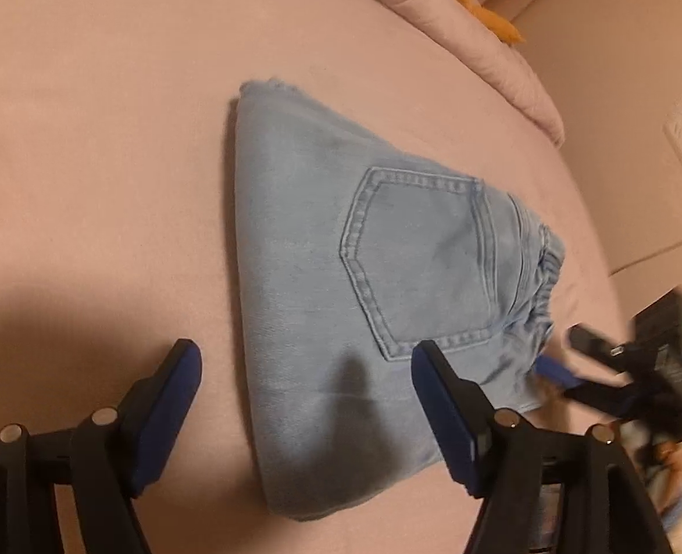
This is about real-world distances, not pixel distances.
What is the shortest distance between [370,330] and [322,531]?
0.094 metres

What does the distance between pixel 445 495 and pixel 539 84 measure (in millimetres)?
929

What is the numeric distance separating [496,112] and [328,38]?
382mm

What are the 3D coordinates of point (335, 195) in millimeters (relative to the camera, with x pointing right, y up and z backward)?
(-2, 38, -162)

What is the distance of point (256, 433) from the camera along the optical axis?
121 mm

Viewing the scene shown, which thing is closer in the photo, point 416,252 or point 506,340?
point 416,252

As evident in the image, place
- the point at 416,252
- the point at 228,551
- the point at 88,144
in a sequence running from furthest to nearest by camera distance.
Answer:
the point at 416,252 > the point at 88,144 > the point at 228,551

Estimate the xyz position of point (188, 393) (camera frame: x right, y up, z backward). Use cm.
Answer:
(-4.6, -3.7, -9.8)

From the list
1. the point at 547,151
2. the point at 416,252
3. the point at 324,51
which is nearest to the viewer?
the point at 416,252

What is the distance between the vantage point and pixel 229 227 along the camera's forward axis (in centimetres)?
15.6

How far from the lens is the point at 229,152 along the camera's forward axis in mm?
171

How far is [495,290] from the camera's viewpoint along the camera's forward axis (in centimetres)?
19.4

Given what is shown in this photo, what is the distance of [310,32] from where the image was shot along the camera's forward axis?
0.273m

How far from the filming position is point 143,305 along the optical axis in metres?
0.121

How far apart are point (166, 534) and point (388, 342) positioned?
0.403 ft

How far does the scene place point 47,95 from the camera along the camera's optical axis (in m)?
0.114

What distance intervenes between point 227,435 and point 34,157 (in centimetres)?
14.5

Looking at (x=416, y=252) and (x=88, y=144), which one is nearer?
(x=88, y=144)

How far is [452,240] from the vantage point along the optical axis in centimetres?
18.8

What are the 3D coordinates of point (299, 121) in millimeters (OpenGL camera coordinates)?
(-20, 77, -164)

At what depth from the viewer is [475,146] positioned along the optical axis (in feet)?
1.268

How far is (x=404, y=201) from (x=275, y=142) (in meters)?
0.072

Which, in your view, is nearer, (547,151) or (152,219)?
(152,219)
